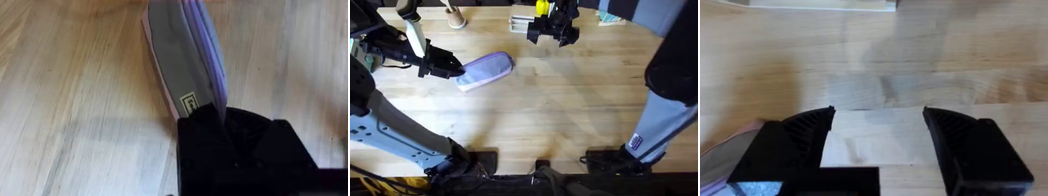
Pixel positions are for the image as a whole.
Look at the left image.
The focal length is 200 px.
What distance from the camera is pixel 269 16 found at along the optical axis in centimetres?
33.7

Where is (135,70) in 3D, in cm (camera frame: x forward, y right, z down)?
(28.3, -5.2, -4.2)

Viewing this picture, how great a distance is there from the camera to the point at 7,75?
25.5 centimetres

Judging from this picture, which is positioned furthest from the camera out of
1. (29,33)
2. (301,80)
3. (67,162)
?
(301,80)

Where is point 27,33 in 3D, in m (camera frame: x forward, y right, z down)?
(0.269, -0.197, -0.091)

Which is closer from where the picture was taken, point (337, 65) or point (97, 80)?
point (97, 80)

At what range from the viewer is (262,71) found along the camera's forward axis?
1.035ft

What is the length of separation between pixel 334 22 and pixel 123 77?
38.7 cm

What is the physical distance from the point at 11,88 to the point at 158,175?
220 mm

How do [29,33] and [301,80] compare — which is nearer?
[29,33]

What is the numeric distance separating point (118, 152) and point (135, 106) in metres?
0.064

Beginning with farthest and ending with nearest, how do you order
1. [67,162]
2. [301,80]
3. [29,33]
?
[301,80] > [29,33] > [67,162]

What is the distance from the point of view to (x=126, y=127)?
267 millimetres

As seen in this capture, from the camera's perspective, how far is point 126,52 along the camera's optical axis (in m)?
0.286

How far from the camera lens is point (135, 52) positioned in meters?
0.288

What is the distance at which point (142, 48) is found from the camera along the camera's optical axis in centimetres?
29.1

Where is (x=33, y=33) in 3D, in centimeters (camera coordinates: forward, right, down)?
(27.0, -19.0, -9.0)

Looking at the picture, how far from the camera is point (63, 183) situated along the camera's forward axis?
243 millimetres

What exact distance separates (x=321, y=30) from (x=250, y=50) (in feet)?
0.486

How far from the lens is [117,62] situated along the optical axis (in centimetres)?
28.1

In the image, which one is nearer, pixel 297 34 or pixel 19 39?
pixel 19 39

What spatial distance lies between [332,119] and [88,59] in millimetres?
387
